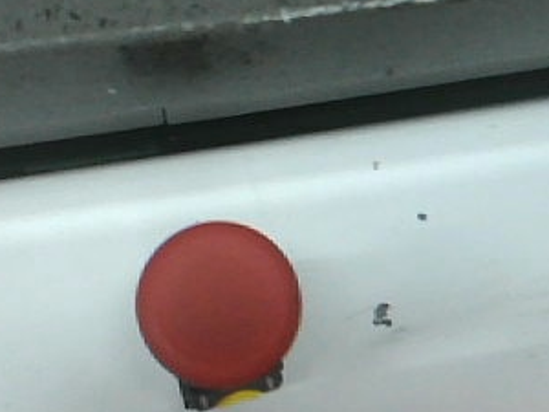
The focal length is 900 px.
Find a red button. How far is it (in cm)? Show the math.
Pixel: (218, 306)
Opposite edges: (161, 247), (277, 363)
Size in the image = √((277 - 161)² + (363 - 247)²) = 164 px
Actual size ≈ 3.9 cm
Depth = focal length · actual size / size in the image = 900 · 3.9 / 164 = 21.4 cm
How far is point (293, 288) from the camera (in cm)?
21.1
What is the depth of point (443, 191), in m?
0.30
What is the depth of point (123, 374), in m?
0.27
